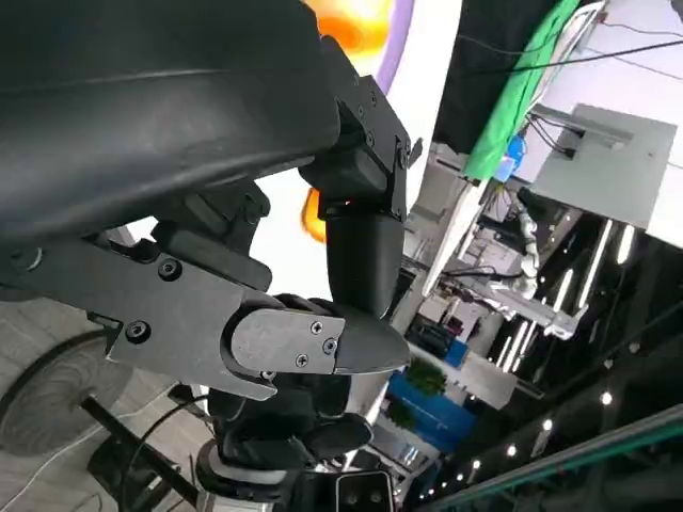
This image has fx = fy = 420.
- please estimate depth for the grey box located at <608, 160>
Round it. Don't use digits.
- One hundred thirty-nine centimetres.
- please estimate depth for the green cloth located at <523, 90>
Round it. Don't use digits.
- Eighty-eight centimetres.
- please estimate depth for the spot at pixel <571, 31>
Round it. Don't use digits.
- One hundred two centimetres.
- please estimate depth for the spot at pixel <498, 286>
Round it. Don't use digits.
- Two hundred thirty-three centimetres.
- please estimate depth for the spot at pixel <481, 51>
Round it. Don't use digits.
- Eighty-five centimetres.
